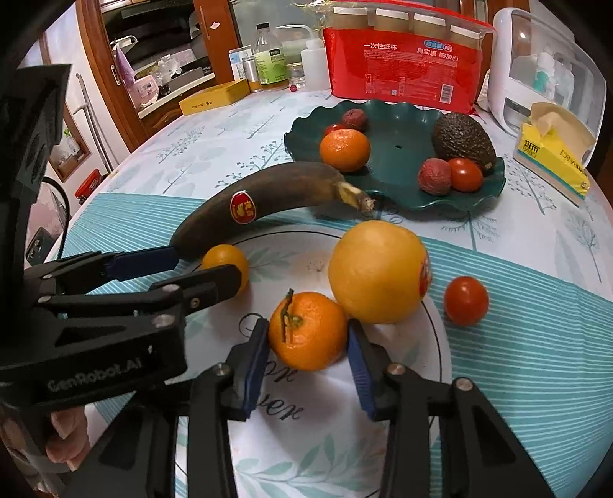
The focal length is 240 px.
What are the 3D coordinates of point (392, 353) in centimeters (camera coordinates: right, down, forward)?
(4.7, 4.9, 11.7)

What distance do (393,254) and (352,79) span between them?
38.9 centimetres

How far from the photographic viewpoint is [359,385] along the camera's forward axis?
8.6cm

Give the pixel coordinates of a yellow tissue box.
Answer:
(552, 161)

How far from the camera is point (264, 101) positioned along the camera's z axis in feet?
1.349

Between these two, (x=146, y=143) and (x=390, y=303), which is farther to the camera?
(x=146, y=143)

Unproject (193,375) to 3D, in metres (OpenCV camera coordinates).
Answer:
(-0.071, 0.070, 0.122)

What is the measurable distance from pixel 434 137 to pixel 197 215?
22.8 centimetres

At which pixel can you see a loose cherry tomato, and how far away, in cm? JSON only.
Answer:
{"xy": [466, 301], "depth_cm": 10.5}

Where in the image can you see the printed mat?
[511, 370]

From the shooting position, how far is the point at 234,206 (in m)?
0.153

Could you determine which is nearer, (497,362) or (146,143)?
(497,362)

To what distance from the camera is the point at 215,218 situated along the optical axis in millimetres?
157

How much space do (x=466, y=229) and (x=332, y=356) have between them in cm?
14.6

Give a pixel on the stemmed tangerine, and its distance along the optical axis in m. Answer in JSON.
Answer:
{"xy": [307, 331], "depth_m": 0.100}

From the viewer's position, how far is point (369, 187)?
0.180 m

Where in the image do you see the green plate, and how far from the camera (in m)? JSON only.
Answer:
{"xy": [399, 126], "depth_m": 0.251}

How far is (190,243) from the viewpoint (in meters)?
0.162

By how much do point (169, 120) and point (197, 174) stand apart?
1.332 meters

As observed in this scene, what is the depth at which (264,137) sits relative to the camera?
0.284 meters

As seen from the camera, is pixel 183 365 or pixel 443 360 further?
pixel 443 360

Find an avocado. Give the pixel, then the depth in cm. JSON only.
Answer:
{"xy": [462, 142], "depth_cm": 15.8}

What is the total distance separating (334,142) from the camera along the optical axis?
0.597 feet
